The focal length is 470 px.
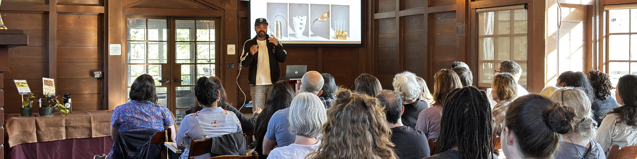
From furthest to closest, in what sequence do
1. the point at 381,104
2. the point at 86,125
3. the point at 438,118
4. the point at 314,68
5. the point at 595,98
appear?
the point at 314,68
the point at 86,125
the point at 595,98
the point at 438,118
the point at 381,104

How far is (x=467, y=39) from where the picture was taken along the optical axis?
19.7ft

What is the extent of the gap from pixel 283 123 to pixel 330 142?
1037mm

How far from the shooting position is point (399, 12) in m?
6.76

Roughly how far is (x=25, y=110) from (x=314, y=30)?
12.8 feet

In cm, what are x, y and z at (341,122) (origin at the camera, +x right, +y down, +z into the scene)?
(8, 15, 158)

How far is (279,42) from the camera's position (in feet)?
18.4

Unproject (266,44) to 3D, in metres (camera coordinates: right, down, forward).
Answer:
(-0.63, -0.42, 5.61)

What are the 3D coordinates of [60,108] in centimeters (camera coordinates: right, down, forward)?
(-251, 29, 456)

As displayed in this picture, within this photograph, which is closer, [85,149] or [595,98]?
[595,98]

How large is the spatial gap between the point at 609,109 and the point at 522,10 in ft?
7.35

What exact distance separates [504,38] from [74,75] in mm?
5383

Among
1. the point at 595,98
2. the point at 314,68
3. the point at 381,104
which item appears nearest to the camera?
the point at 381,104

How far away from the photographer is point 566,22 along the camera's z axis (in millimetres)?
5426

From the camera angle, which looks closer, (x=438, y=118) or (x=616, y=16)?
(x=438, y=118)

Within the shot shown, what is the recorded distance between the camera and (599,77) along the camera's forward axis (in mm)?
3604

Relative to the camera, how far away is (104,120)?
15.0 ft

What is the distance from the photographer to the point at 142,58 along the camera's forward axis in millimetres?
6352

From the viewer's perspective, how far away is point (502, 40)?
18.7ft

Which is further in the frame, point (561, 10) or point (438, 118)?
point (561, 10)

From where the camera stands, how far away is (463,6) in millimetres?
5934

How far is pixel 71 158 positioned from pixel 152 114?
1.68 m

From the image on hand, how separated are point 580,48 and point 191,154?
4957 mm
